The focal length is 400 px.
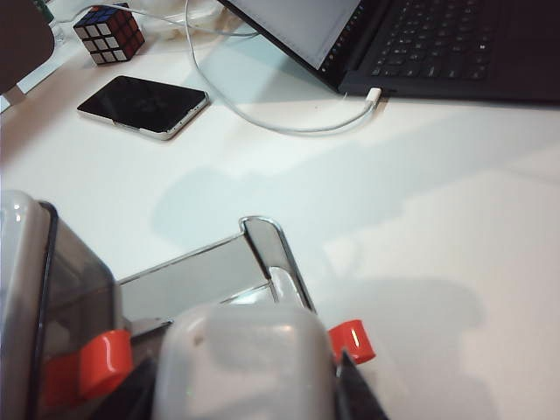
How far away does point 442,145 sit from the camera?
1.045 feet

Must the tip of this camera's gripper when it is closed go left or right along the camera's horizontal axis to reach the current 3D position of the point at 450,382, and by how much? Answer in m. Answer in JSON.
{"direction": "right", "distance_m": 0.095}

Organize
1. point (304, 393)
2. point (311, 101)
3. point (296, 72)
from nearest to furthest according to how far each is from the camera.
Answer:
point (304, 393), point (311, 101), point (296, 72)

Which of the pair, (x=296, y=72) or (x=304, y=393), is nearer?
(x=304, y=393)

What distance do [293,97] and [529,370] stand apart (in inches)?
12.16

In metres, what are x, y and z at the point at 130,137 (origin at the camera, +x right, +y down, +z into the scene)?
(-0.169, -0.079, 0.430)

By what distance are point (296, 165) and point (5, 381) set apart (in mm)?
279

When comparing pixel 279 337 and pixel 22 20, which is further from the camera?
pixel 22 20

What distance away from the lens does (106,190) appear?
38.3 cm

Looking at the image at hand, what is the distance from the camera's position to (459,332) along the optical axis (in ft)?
0.738

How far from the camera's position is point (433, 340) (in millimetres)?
225

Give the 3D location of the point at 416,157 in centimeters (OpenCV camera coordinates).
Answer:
(10.3, -4.2, 31.7)

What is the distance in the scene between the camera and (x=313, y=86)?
1.357ft

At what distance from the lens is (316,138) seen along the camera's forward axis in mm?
360

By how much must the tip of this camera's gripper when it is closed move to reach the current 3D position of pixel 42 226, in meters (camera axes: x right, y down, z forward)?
(-0.059, -0.034, 0.017)

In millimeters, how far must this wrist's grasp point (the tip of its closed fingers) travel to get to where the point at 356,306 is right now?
164

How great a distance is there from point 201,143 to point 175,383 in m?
0.331

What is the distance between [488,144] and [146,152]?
315 mm

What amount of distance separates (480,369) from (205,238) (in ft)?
0.678

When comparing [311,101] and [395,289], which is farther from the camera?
[311,101]

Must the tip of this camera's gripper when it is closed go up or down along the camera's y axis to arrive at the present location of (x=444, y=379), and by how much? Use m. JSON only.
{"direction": "down", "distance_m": 0.051}

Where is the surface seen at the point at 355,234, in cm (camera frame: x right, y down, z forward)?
(4.9, 1.6, 28.4)

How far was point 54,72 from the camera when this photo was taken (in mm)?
591

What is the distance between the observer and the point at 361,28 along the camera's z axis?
1.427ft

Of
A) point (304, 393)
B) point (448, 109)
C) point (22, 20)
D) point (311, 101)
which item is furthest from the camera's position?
point (22, 20)

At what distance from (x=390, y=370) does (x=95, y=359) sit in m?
0.163

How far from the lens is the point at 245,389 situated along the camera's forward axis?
0.087 metres
